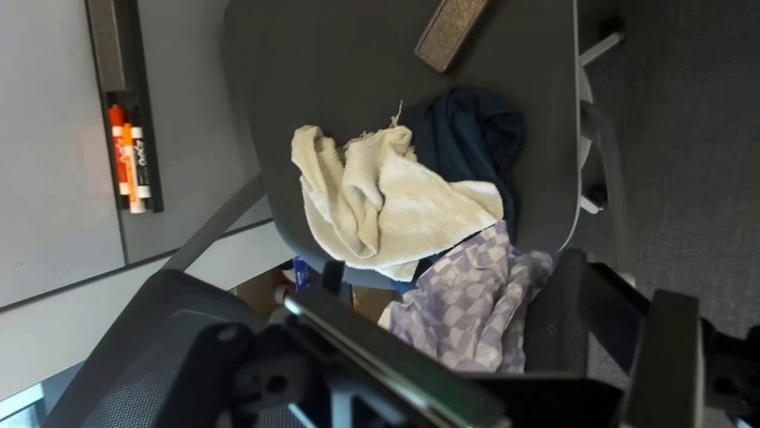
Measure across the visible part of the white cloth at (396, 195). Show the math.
Actual size ~ 19.9 cm
Edge pixels: (396, 279), (397, 126)
Apparent size = sqrt((397 - 396)**2 + (279 - 126)**2) = 153 px
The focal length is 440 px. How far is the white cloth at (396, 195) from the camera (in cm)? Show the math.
Distance from the camera = focal length * actual size / apparent size = 440 * 19.9 / 153 = 57.2 cm
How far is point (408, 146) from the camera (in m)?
0.558
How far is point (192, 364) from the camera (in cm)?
9.3
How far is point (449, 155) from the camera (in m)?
0.521
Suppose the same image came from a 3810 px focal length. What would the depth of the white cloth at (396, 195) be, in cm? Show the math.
Distance from the camera = focal length * actual size / apparent size = 3810 * 19.9 / 153 = 495.5 cm
